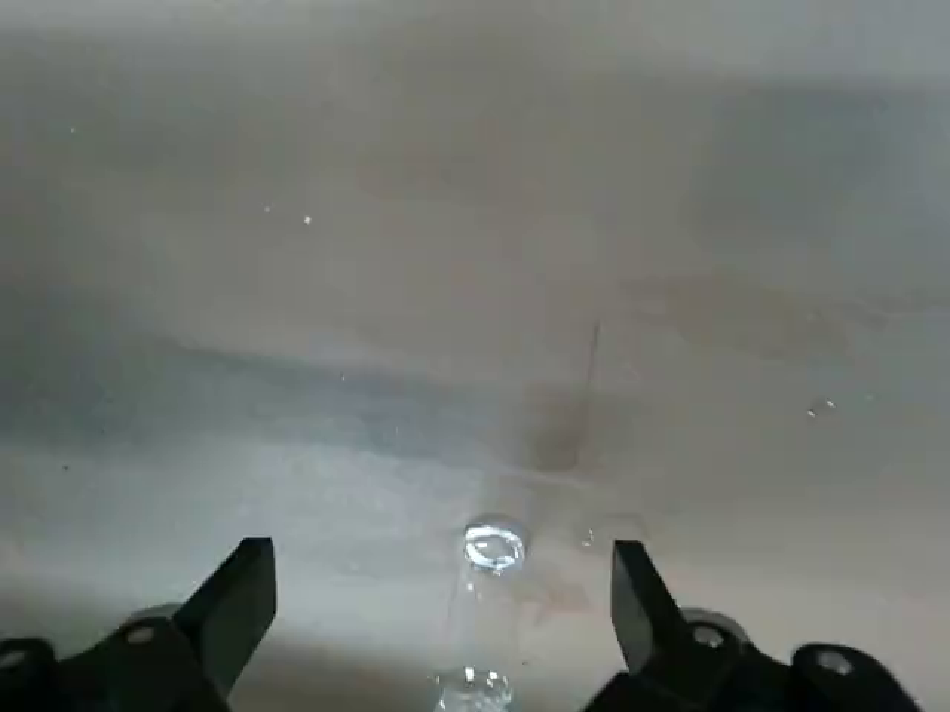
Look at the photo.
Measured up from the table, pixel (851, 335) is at 0.0 inches.
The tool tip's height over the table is 2.3 inches.
